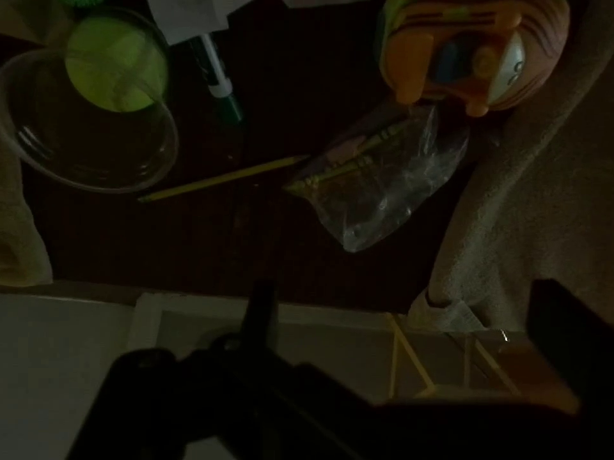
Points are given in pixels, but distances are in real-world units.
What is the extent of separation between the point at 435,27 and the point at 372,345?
6.261 ft

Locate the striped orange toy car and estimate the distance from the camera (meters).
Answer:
(474, 54), 0.289 meters

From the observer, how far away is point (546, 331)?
14.5cm

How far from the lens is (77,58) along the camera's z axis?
10.90 inches

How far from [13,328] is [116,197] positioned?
1.539 meters

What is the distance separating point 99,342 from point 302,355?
31.01 inches

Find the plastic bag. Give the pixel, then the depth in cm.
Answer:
(385,191), 39.3 cm

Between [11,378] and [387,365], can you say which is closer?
[11,378]

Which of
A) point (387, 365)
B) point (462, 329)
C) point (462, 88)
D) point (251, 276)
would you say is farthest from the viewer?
point (387, 365)

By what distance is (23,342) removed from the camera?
5.416 ft

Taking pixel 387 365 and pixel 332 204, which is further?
pixel 387 365

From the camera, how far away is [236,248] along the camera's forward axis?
0.510 m

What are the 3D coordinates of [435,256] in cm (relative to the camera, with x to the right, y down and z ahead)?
(14.6, 3.0, 52.8)

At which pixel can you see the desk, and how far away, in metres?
[193, 248], 0.509 metres

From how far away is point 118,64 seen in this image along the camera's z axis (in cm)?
28.1

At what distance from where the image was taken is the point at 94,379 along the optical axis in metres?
1.615

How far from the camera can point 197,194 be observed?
447 millimetres

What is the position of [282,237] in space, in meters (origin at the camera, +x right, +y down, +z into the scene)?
(-0.026, 0.008, 0.499)

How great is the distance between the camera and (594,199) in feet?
1.482

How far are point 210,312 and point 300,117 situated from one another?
1534mm
